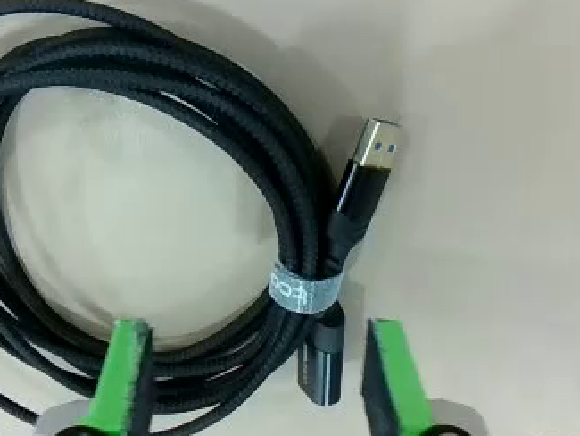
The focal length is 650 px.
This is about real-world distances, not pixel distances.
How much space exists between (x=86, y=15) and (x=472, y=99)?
0.330 feet

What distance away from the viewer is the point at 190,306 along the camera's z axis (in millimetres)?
205

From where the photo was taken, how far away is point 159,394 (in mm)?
208

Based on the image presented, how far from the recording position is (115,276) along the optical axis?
0.203 m

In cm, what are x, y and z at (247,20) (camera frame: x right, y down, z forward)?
(-1.0, -5.0, 16.0)

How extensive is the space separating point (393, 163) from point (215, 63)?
0.055 meters

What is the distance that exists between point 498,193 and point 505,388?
2.83 inches

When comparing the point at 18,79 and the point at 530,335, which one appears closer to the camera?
the point at 18,79

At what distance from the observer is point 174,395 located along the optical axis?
0.207 meters

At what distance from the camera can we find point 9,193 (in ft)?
0.639

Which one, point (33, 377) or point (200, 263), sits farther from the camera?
point (33, 377)

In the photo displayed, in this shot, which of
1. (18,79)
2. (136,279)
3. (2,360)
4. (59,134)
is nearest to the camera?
(18,79)

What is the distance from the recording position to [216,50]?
164 mm

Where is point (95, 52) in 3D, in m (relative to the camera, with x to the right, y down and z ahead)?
(-0.048, -0.041, 0.151)

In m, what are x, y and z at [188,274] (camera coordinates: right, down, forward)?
(-0.032, 0.018, 0.199)

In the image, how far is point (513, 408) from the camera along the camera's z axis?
20.7 centimetres

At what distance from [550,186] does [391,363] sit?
2.93 inches

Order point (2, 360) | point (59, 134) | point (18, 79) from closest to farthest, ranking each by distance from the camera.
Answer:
1. point (18, 79)
2. point (59, 134)
3. point (2, 360)

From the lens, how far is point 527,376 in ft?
0.656

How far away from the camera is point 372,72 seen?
162mm

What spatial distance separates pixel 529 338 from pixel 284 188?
3.68 inches

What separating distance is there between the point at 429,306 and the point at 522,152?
0.055 m

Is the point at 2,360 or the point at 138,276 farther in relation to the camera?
the point at 2,360
